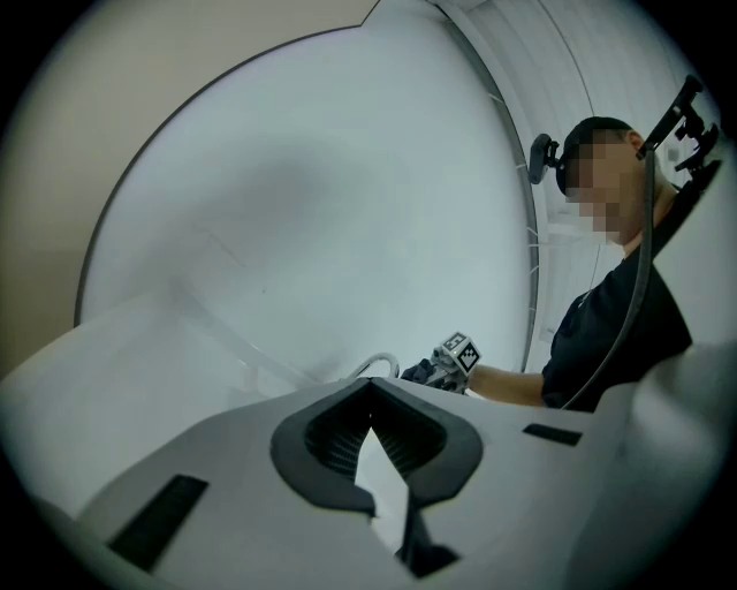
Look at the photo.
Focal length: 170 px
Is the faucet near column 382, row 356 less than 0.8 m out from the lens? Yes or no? yes
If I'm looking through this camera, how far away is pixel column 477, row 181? 0.691 m
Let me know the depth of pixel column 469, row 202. 0.687 m
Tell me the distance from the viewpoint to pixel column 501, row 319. 1.222 m
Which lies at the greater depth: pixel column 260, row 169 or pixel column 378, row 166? pixel column 378, row 166
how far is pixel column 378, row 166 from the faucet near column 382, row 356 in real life 0.602 m
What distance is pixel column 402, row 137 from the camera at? 0.443 m
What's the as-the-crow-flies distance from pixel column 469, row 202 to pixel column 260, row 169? 0.819 m
